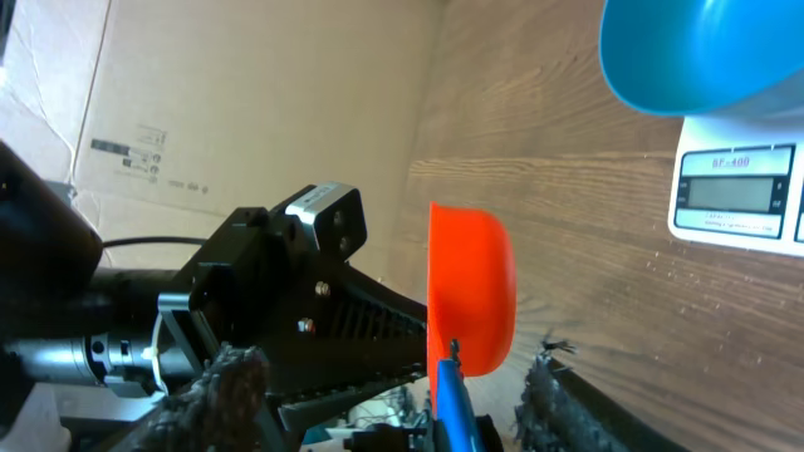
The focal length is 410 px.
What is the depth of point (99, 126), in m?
0.812
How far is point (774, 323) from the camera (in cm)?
24.4
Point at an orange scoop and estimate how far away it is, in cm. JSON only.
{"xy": [470, 259], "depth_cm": 12.9}
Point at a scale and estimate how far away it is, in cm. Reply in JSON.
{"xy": [738, 175], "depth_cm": 26.0}
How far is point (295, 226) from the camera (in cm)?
18.6
